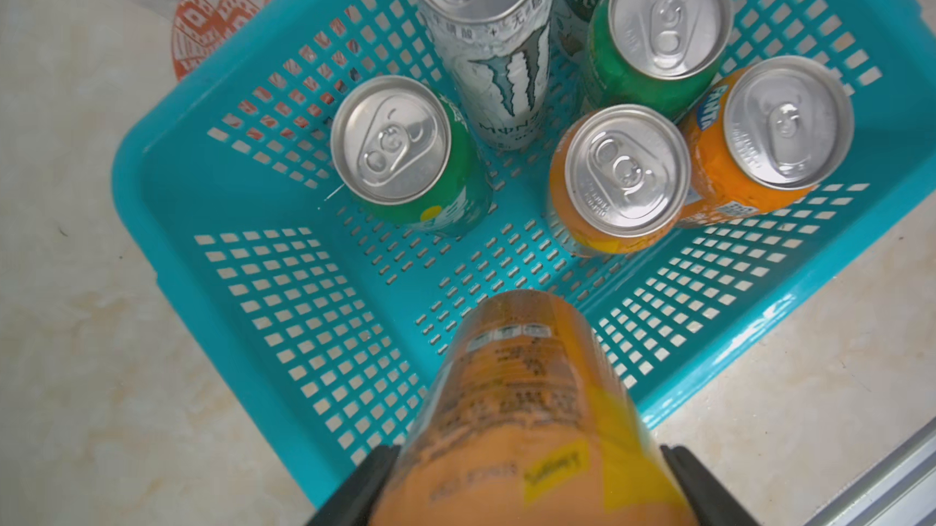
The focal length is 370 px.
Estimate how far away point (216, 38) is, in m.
0.243
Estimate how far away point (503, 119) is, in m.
0.206
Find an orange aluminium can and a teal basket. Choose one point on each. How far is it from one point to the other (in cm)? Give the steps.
Orange aluminium can: at (769, 128), depth ~ 15.4 cm
Teal basket: at (323, 303), depth ~ 23.5 cm
Offset across the image ~ 24.5 cm
Depth offset = 23.5 - 15.4 = 8.1 cm
Distance = sqrt(offset across the image**2 + depth offset**2) = sqrt(24.5**2 + 8.1**2) = 25.8 cm
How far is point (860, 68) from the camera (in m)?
0.183
